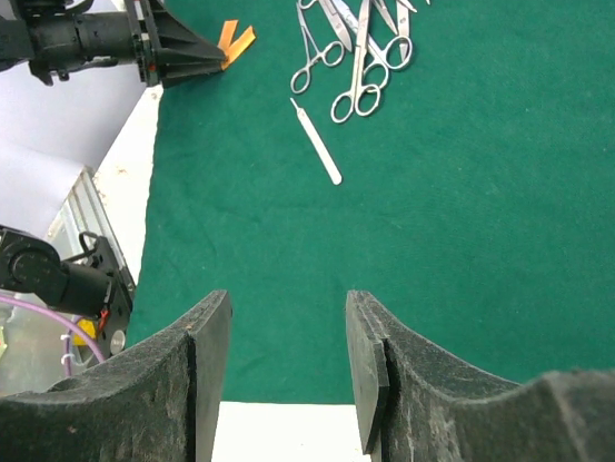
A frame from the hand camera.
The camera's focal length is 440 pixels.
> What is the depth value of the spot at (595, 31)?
0.271 meters
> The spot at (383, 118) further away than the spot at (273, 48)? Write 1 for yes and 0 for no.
0
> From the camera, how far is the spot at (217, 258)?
0.439 meters
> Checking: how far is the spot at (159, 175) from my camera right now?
0.562 meters
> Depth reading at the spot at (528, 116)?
0.282 meters
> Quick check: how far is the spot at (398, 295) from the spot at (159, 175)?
0.381 meters
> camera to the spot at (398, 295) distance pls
0.302 meters
